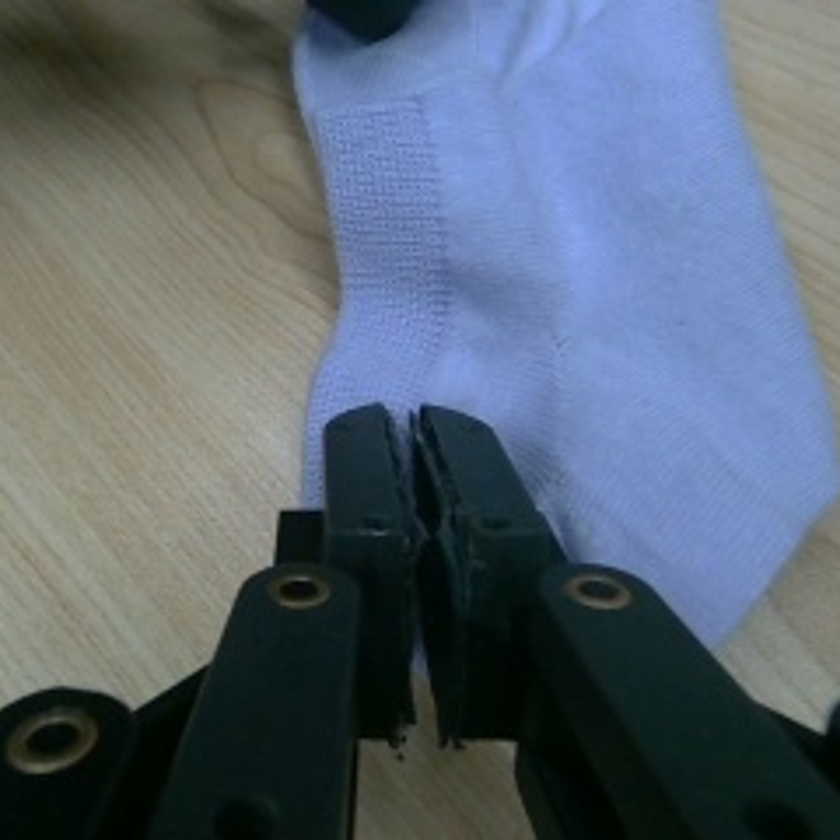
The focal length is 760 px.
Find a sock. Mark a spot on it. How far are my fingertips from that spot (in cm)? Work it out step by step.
Where the fingertips would meet: at (394, 463), depth ~ 11.2 cm
Sock: at (568, 302), depth ~ 9.6 cm
Ahead = object depth - fingertip depth = 9.6 - 11.2 = -1.6 cm
Right of the fingertips ~ 2.1 cm
Down from the fingertips ~ -2.1 cm
Total distance = sqrt(ahead**2 + right**2 + down**2) = sqrt((-1.6)**2 + 2.1**2 + (-2.1)**2) = 3.4 cm
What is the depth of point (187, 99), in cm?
15.1
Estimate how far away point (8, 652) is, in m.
0.11
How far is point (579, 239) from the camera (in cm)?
9.9
